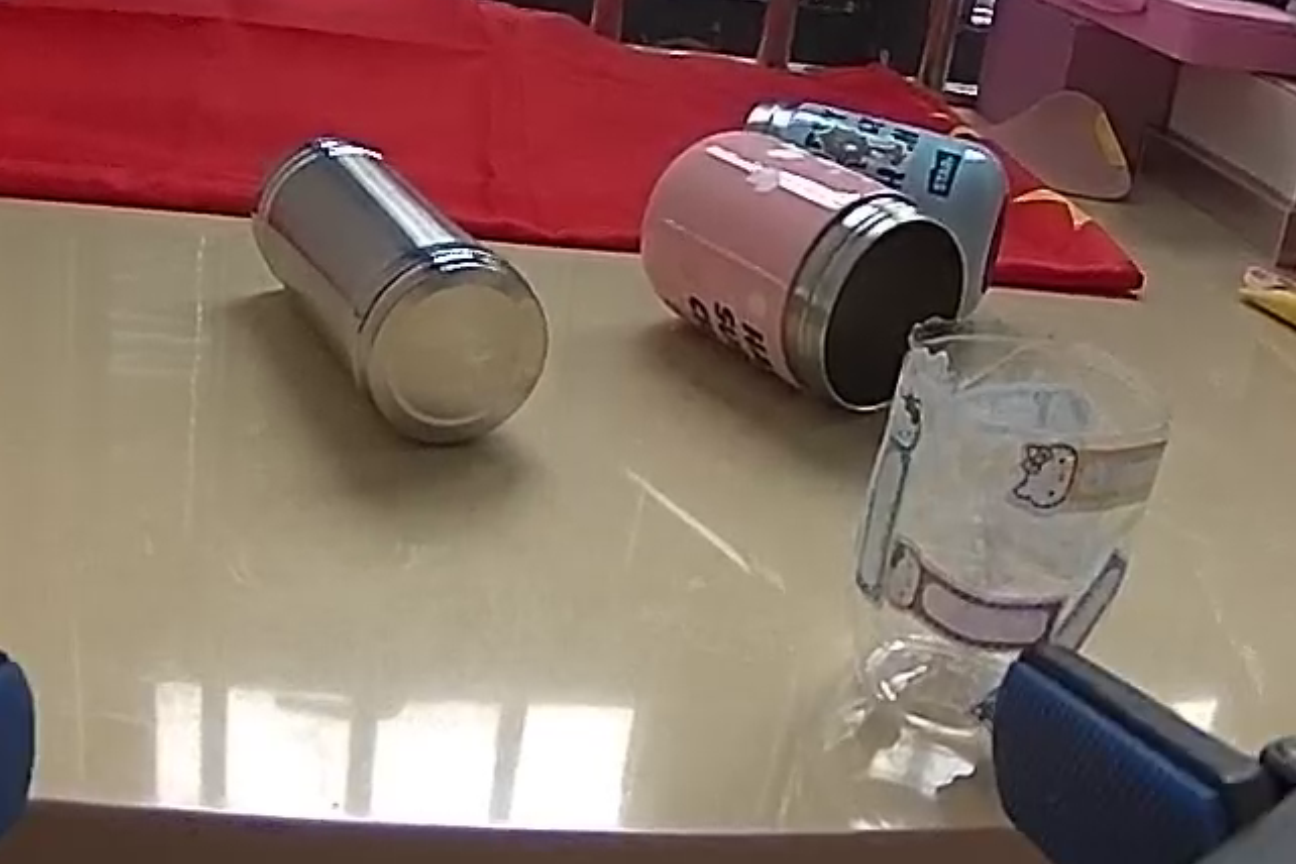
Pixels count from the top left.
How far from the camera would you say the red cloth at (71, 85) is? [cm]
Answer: 79.5 cm
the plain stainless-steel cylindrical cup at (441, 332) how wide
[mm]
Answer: 57 mm
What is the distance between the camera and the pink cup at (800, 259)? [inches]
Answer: 21.6 in
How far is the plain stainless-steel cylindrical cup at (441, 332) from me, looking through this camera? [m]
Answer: 0.487 m
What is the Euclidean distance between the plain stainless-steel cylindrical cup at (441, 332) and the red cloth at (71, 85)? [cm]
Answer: 39.8 cm
